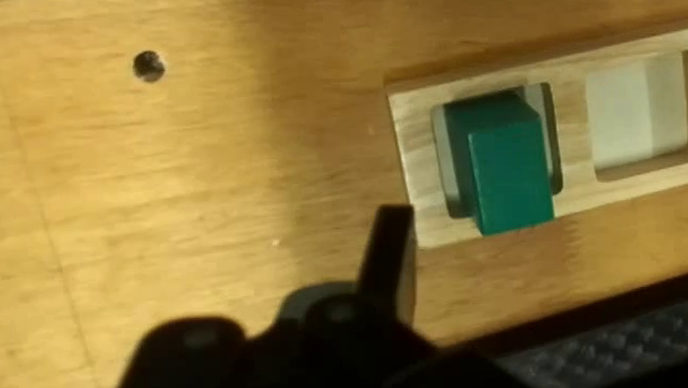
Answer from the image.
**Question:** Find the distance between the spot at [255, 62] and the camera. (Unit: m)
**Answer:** 0.246

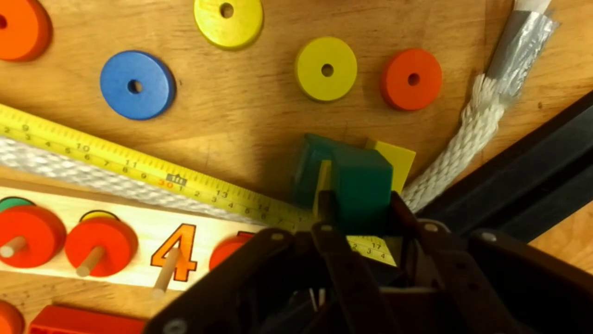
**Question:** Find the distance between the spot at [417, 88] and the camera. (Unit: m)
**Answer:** 0.205

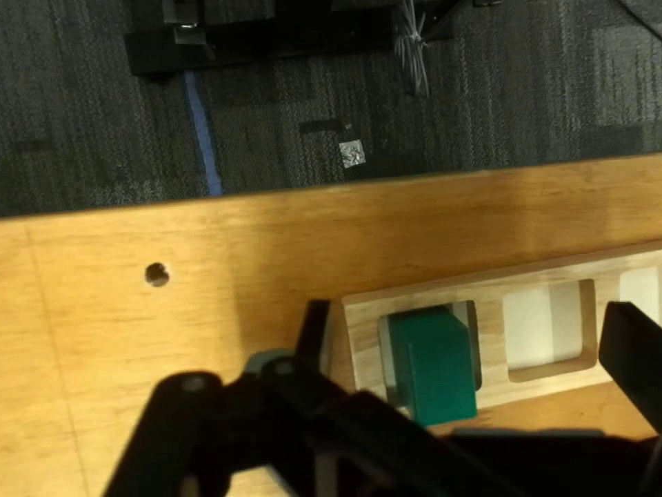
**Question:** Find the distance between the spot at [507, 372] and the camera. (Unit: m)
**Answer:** 0.201

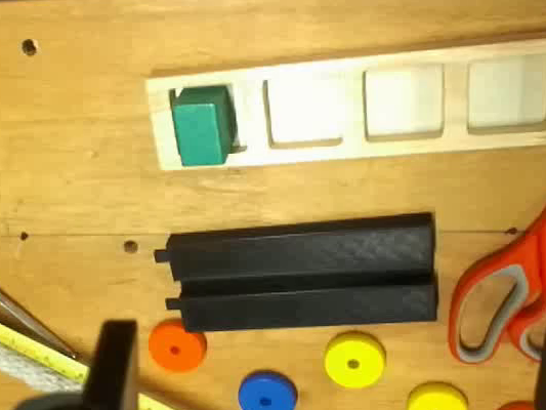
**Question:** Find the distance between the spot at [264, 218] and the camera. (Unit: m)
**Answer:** 0.441

